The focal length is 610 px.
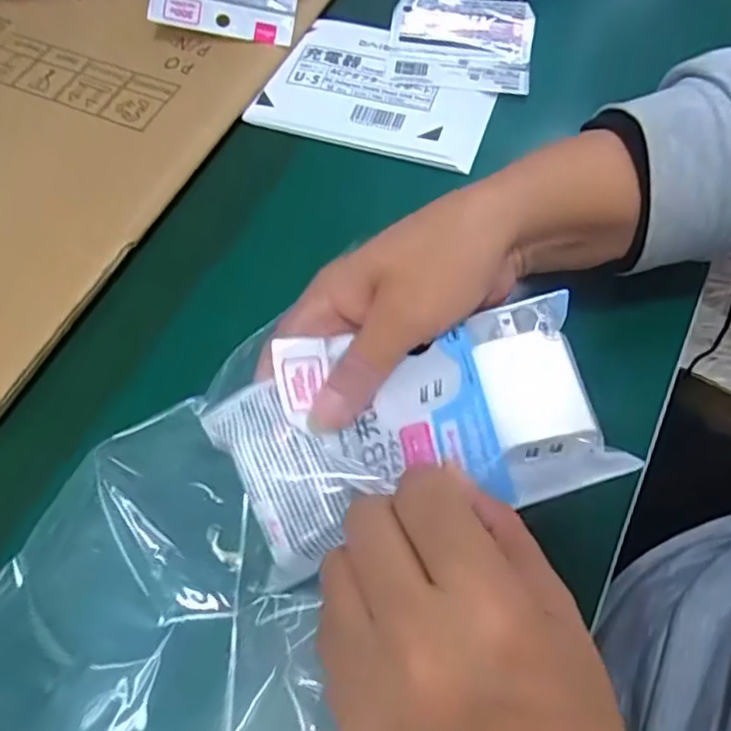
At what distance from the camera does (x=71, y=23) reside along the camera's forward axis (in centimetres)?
45.6

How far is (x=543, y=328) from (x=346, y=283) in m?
0.083

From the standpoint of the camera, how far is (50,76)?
0.426 metres

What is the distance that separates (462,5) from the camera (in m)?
0.430

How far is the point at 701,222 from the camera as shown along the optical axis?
274 mm

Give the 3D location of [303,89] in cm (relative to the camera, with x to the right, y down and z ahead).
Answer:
(-4.3, -19.0, 42.2)

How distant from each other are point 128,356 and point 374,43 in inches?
11.04

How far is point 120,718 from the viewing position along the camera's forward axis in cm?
23.6

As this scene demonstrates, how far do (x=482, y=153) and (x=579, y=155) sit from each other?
0.452ft

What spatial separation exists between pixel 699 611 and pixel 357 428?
0.648ft

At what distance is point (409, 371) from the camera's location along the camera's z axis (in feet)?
0.857

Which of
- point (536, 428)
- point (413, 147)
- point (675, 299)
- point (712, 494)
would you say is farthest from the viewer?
point (712, 494)

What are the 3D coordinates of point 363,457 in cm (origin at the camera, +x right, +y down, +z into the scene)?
(-0.1, 3.9, 25.9)

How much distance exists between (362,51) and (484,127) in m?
0.112

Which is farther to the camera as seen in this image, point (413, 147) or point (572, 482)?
point (413, 147)

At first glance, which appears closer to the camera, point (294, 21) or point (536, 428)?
point (536, 428)

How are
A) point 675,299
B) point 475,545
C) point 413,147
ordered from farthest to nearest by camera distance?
point 413,147 > point 675,299 > point 475,545

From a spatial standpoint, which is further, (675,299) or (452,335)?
(675,299)

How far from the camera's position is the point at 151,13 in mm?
426

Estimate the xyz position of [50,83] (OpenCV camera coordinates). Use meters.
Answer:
(-0.218, -0.195, 0.422)

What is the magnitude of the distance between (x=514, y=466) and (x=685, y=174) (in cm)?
14.6

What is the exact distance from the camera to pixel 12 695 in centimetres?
24.6

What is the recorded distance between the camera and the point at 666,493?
497mm
